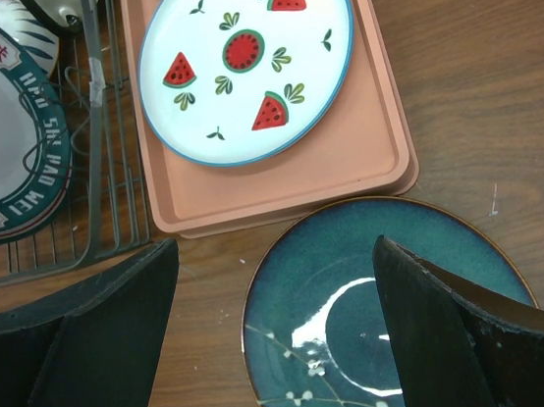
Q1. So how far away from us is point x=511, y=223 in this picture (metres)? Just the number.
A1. 0.276

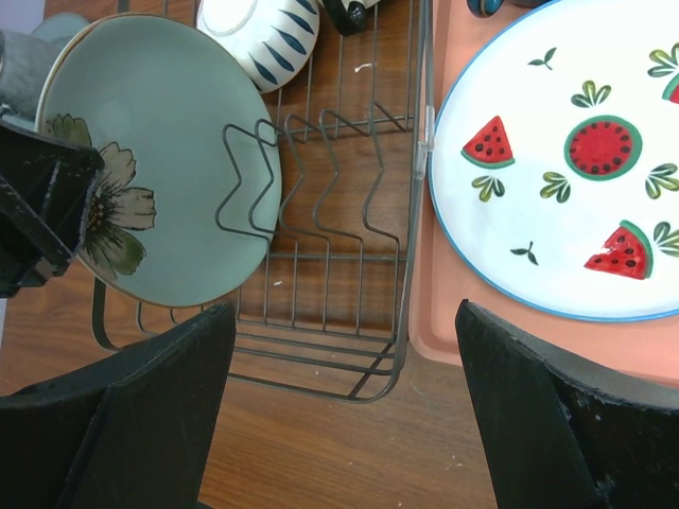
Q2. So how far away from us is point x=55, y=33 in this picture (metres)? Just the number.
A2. 0.537

